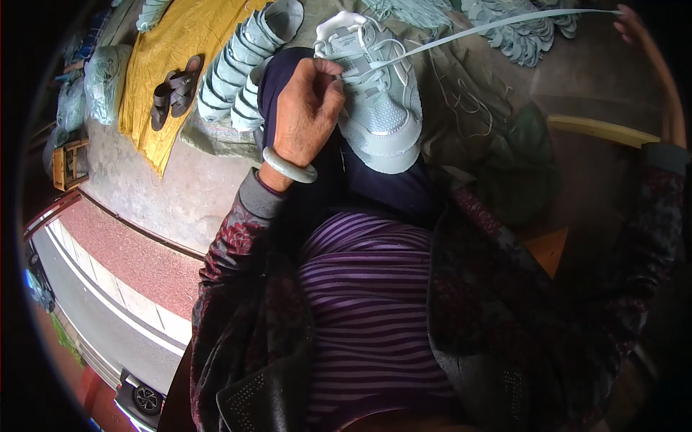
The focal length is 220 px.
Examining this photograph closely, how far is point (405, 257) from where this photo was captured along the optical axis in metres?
0.26

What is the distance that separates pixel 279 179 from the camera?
23.2 cm

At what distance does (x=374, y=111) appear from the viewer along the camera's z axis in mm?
253

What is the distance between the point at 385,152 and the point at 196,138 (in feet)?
2.35

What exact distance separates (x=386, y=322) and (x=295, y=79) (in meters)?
0.26

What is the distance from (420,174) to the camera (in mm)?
334

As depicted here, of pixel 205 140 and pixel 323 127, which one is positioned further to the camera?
pixel 205 140

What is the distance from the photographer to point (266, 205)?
23.7cm

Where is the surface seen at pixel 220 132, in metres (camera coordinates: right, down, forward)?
(-0.497, -0.283, 0.623)

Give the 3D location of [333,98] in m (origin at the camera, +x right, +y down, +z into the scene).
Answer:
(-0.031, -0.124, 0.215)

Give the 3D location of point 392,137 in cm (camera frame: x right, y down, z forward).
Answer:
(3.8, -9.4, 26.4)

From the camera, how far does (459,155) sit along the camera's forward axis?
0.76m

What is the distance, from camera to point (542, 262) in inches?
21.11

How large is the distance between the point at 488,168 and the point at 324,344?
814 millimetres

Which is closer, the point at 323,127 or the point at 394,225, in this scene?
the point at 323,127

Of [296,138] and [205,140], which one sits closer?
[296,138]

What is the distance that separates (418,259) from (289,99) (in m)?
0.23

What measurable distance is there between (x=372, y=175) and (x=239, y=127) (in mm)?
480

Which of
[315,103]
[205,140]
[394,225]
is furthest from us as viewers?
[205,140]

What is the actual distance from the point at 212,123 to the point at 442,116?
0.82 m

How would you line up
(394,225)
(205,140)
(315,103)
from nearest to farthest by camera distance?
(315,103) → (394,225) → (205,140)

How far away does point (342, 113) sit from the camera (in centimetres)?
28.4

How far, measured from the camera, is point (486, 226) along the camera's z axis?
0.29 m
